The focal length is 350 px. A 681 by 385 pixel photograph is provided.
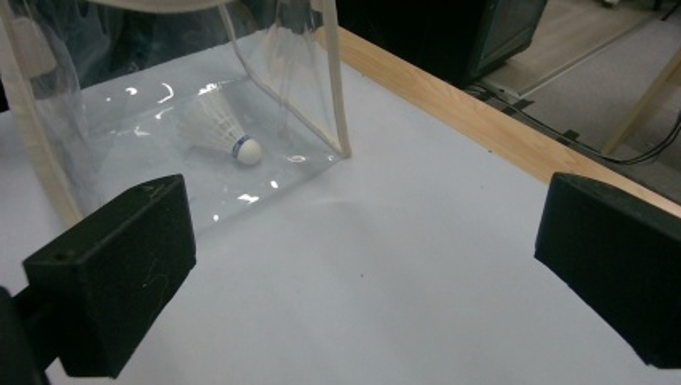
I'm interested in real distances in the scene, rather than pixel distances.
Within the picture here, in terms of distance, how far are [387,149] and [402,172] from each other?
36 millimetres

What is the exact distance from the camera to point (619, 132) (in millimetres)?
1313

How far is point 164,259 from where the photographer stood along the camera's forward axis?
7.5 cm

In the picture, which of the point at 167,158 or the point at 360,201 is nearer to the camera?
the point at 360,201

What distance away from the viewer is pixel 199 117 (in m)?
0.393

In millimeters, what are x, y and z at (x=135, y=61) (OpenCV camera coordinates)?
(-273, -175, 464)

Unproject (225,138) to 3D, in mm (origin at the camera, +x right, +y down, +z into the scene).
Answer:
(-121, -57, 371)

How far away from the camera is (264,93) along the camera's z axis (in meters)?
0.447

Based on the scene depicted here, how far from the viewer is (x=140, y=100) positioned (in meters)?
0.429

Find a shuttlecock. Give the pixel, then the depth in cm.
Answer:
(224, 127), 37.3 cm

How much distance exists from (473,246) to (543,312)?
2.74 inches

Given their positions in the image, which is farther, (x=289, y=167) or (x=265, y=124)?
(x=265, y=124)

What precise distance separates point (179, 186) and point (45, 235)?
12.14 inches

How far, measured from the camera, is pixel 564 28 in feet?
7.036

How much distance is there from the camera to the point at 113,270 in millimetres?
60

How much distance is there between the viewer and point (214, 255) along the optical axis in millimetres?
289

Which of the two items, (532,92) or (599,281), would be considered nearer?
(599,281)

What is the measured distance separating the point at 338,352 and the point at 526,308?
0.144m
